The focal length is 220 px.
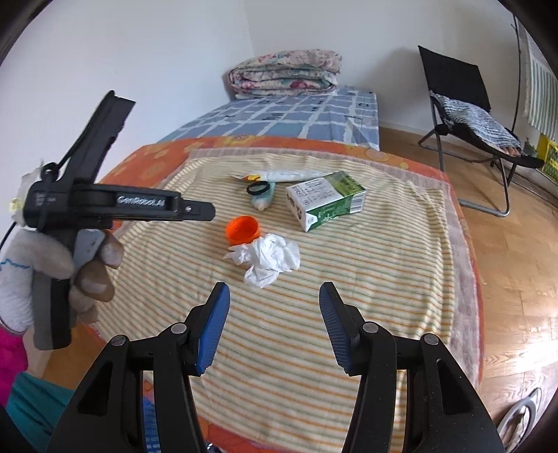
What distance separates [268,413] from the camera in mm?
152

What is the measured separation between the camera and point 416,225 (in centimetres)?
28.4

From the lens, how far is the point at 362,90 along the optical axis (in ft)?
4.219

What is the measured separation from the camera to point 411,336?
0.180 meters

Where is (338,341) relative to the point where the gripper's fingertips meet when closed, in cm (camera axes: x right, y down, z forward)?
(2.5, 0.8, -5.3)

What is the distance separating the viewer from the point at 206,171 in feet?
1.502

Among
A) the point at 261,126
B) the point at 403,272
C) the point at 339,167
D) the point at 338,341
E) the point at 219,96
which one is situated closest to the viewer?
the point at 338,341

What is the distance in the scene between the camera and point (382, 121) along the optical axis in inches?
55.84

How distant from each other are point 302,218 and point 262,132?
527 millimetres

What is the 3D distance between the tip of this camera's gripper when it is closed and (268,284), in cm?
12.5

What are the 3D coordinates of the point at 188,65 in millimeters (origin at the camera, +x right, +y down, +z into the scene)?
(-496, -958, 890)

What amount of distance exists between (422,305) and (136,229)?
467 mm

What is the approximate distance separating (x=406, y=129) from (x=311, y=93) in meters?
0.877

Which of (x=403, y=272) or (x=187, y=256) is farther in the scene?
(x=187, y=256)

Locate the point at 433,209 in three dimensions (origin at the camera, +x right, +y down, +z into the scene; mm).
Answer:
(275, -37, 297)

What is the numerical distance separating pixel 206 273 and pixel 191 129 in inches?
34.96

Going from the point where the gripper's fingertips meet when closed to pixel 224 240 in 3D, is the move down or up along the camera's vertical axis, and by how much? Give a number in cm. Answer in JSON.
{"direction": "up", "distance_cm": 2.4}

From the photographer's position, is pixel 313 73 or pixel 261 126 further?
pixel 313 73

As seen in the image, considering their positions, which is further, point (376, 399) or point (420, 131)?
point (420, 131)

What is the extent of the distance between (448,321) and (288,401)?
0.680 ft

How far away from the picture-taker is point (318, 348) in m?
0.193

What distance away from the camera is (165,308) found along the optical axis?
239 millimetres

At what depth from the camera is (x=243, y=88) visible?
3.945 ft

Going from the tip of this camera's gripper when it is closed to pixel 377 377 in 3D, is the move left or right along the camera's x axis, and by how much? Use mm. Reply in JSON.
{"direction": "right", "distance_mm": 30}

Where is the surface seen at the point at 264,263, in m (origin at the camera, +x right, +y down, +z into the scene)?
(-0.011, 0.036, 0.241)

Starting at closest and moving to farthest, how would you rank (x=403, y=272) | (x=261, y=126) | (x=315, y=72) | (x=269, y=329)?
(x=269, y=329) < (x=403, y=272) < (x=261, y=126) < (x=315, y=72)

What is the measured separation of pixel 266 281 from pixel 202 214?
107 millimetres
